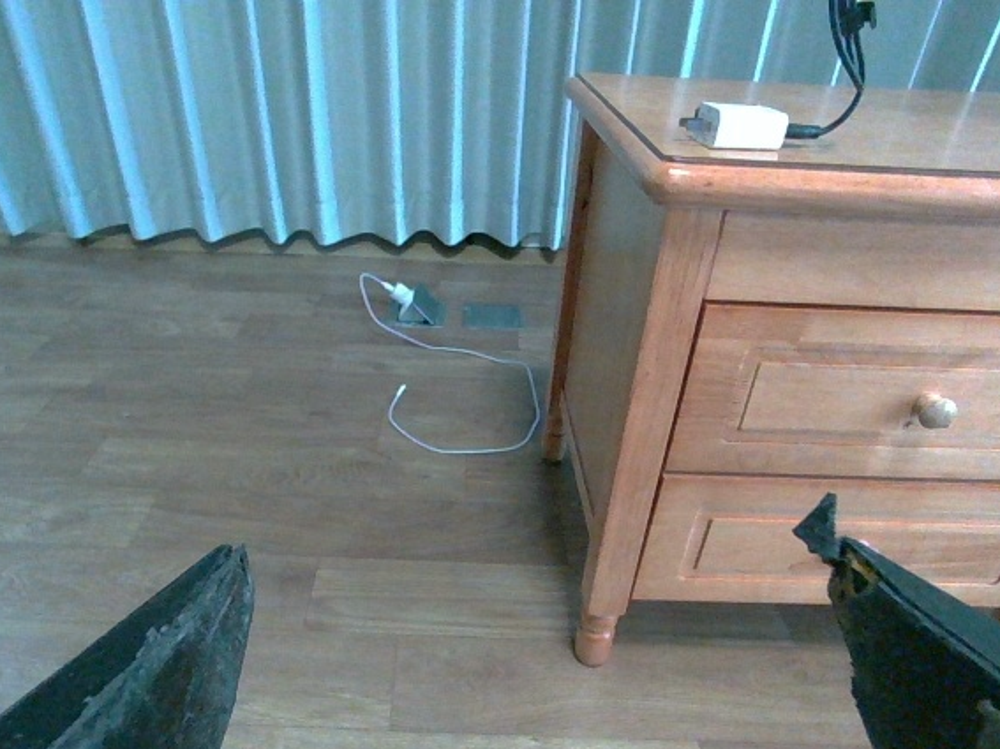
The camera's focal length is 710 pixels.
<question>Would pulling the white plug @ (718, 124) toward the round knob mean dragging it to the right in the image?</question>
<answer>yes</answer>
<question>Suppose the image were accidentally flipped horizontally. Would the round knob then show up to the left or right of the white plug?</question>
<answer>left</answer>
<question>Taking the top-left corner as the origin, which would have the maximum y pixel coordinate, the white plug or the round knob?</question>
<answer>the round knob</answer>
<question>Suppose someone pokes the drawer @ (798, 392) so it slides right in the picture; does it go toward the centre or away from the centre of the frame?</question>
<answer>away from the centre</answer>
